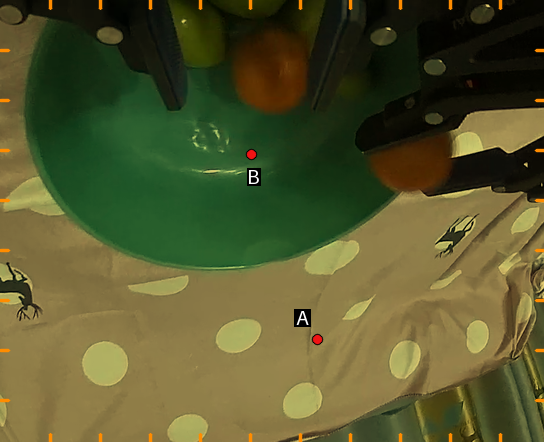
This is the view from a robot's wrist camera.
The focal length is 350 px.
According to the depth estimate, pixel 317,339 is 54.3 centimetres from the camera.
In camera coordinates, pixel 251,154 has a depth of 24.2 centimetres.
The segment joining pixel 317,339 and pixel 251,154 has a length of 39.8 centimetres.
